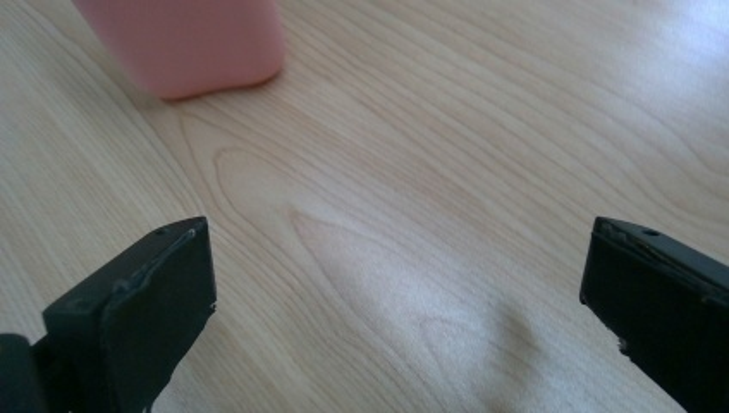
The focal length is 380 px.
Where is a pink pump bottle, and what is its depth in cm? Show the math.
Pixel: (193, 47)
Opposite edges: (109, 49), (282, 49)
Size in pixels = 282 − 109 = 173 px
Real size ≈ 6.3 cm
Depth = focal length × real size ÷ size in pixels = 380 × 6.3 ÷ 173 = 13.8 cm
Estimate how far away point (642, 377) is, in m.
0.11
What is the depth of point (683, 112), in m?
0.16
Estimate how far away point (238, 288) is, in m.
0.12
